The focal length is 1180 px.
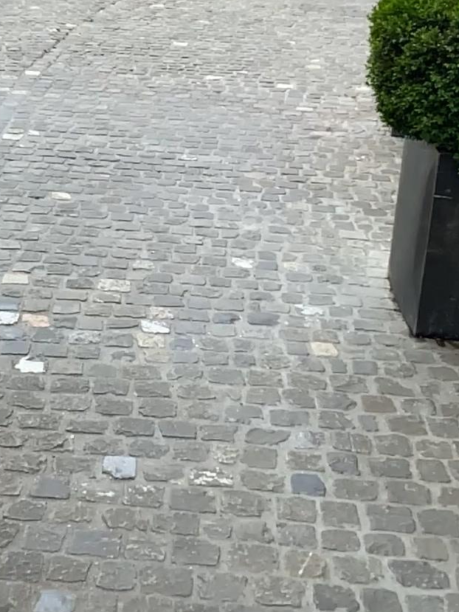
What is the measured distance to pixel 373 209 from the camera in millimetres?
4858

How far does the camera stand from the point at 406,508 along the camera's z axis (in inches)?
110

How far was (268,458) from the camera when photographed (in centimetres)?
297

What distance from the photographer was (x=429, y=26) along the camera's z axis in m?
3.50

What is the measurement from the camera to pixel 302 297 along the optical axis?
13.0ft

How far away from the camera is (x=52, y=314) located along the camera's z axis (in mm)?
3709

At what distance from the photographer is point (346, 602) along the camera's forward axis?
245cm

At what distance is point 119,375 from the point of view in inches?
132

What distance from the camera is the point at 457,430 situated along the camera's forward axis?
3.17 meters
